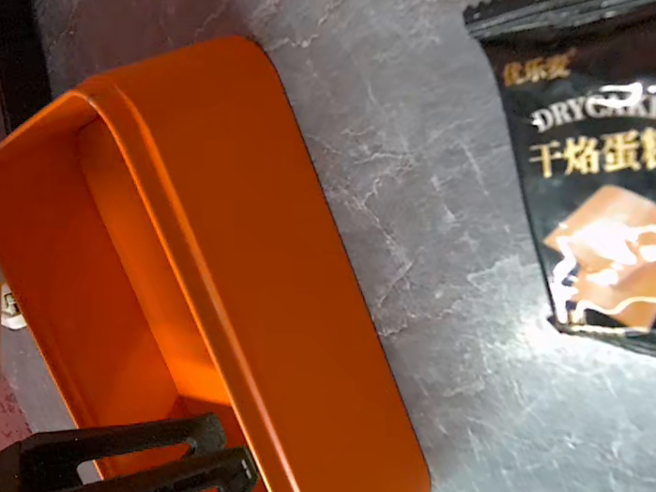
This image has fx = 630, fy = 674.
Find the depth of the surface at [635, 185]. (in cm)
12.5 cm
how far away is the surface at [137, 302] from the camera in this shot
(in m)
0.365 m
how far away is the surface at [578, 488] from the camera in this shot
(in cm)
19.2 cm
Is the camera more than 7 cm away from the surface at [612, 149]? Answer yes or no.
Yes
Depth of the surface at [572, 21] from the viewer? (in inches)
4.9 in
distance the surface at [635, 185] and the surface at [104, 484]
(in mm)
193 mm
